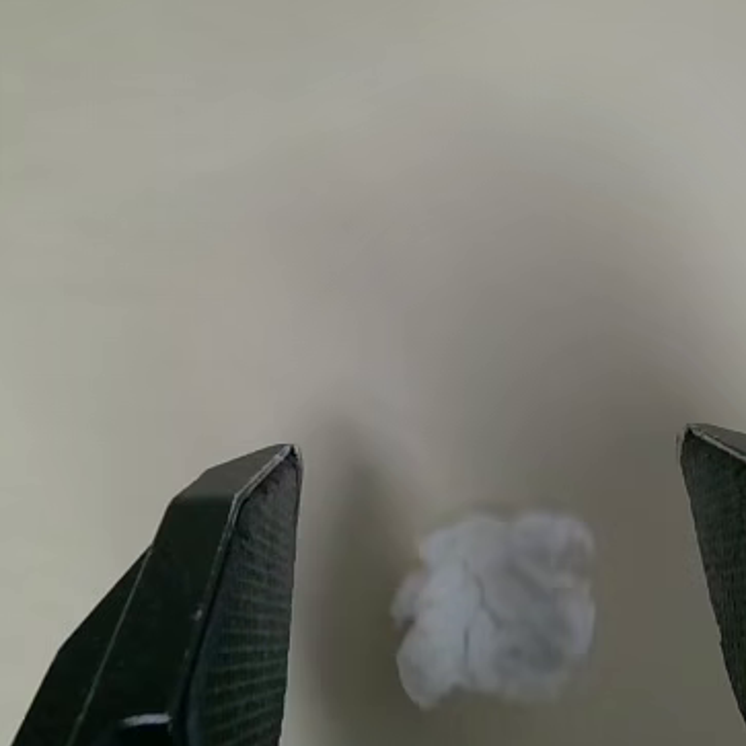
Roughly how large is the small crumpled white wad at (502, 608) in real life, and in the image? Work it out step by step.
Physical size ≈ 3.2 cm
Endpoints: (391, 613), (594, 605)
Size in pixels = √((594 − 391)² + (613 − 605)²) = 203 px
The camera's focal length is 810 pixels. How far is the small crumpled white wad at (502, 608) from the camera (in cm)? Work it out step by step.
Depth = focal length × physical size ÷ size in pixels = 810 × 3.2 ÷ 203 = 12.8 cm
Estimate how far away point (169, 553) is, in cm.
6.9
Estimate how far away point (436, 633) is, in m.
0.119
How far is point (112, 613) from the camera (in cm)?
6.5
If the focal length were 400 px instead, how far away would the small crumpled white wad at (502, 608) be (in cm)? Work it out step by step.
Depth = focal length × physical size ÷ size in pixels = 400 × 3.2 ÷ 203 = 6.3 cm
